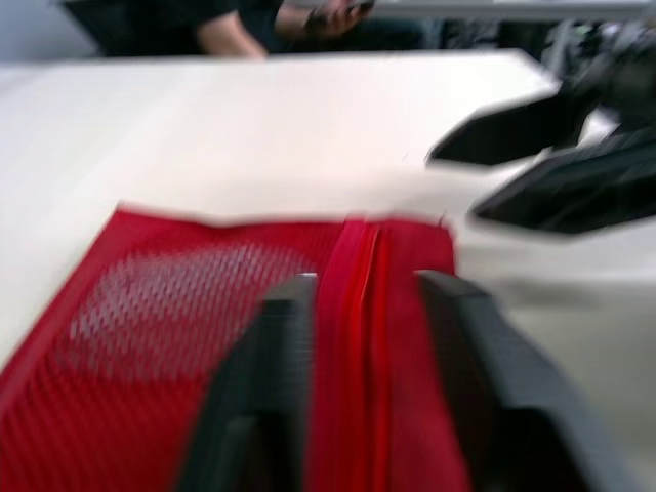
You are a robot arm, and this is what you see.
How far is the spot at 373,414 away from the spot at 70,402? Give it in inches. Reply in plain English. The Euclidean distance from the spot at 373,414 to the spot at 70,402 measures 4 in.
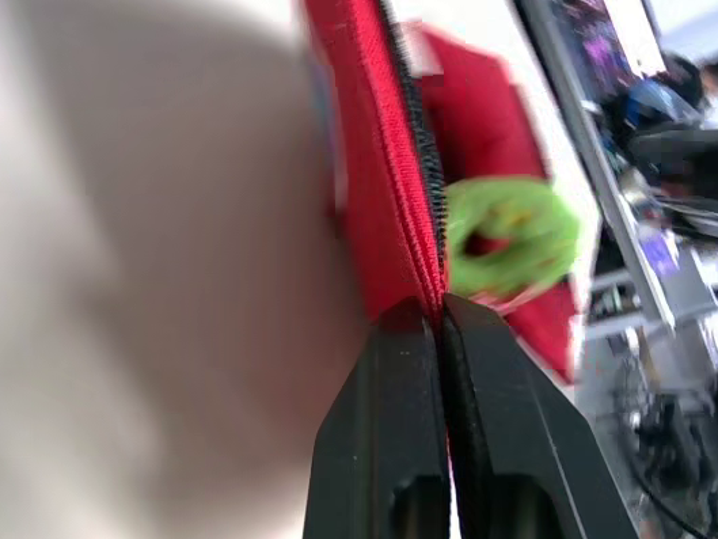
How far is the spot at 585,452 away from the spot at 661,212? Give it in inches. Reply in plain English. The Euclidean distance from the spot at 585,452 to the spot at 661,212 measures 11 in.
